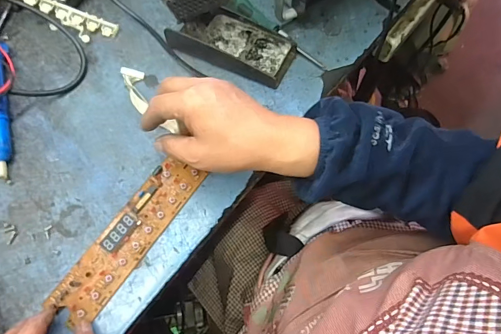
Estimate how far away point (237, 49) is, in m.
0.486
